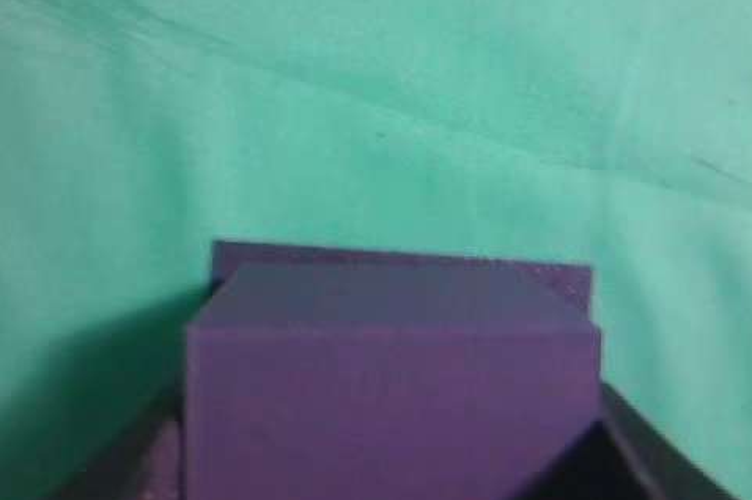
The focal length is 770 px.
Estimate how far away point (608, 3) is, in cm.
24.8
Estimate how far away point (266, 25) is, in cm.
25.6
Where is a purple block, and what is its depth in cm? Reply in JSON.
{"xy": [373, 406], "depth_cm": 9.8}
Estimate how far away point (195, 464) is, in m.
0.096
